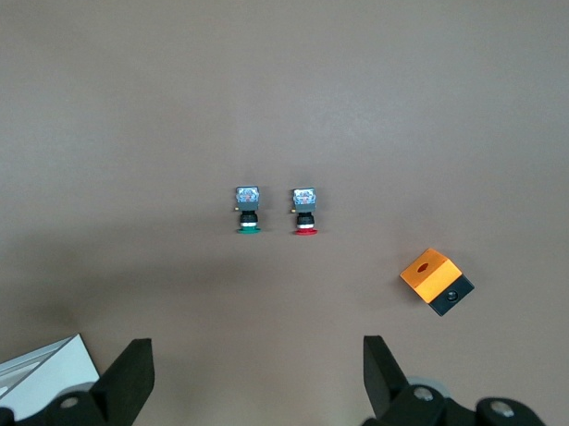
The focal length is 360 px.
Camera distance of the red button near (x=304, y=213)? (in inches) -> 23.4
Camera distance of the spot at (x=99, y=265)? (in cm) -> 63.2
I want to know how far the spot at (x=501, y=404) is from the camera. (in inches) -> 3.7
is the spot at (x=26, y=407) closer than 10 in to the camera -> no
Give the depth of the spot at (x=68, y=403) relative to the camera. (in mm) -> 102
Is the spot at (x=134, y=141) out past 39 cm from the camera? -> yes
